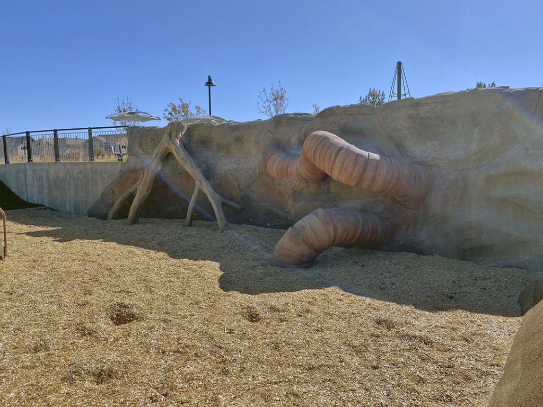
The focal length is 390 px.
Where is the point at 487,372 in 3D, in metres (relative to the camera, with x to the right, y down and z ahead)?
(1.23, 0.96, 2.24)

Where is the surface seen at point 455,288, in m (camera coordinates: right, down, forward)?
(1.73, 0.79, 3.68)

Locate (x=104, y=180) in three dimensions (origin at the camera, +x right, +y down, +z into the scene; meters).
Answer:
(-3.99, -0.55, 9.37)

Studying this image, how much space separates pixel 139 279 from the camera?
404 cm

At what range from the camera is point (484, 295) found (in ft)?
11.5

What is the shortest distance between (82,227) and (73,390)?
5800mm

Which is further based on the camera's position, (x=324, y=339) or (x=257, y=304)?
(x=257, y=304)

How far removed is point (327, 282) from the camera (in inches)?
156

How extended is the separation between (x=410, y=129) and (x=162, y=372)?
4.28 m

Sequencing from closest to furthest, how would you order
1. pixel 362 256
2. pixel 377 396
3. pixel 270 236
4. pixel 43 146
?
pixel 377 396
pixel 362 256
pixel 270 236
pixel 43 146

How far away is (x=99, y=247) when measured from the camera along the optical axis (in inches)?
217

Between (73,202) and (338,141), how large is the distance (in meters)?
7.80

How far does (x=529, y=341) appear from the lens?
2125mm

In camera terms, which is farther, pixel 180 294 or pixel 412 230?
pixel 412 230

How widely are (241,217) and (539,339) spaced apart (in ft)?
18.4

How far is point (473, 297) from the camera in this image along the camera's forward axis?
11.4 feet

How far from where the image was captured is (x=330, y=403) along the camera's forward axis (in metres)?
2.01

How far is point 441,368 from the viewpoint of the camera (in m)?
2.29

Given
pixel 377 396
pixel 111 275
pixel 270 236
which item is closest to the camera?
pixel 377 396

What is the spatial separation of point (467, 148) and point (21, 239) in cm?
655

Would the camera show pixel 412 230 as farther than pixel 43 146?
No

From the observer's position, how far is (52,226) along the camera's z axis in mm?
7656

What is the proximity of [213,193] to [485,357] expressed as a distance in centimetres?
508
